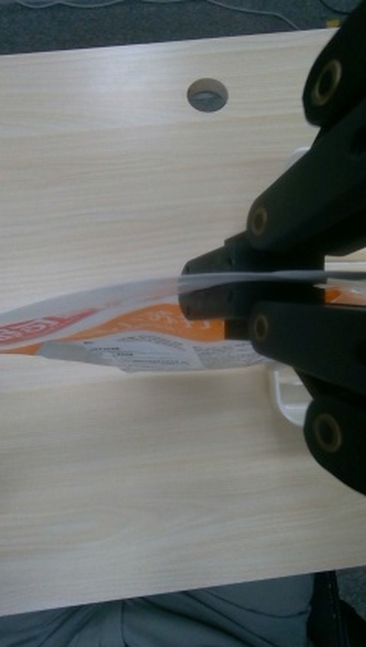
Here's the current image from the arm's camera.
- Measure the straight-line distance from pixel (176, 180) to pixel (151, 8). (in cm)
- 125.8 cm
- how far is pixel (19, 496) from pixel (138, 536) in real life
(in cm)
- 11.7 cm
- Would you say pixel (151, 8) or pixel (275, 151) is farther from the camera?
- pixel (151, 8)
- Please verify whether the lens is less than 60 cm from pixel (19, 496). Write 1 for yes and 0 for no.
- 1
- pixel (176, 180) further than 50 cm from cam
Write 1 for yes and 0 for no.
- 0
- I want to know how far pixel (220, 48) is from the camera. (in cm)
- 41.5 cm
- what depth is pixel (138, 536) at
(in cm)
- 30.2 cm
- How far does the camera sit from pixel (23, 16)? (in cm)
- 116.0 cm
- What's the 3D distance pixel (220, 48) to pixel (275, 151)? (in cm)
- 16.2 cm
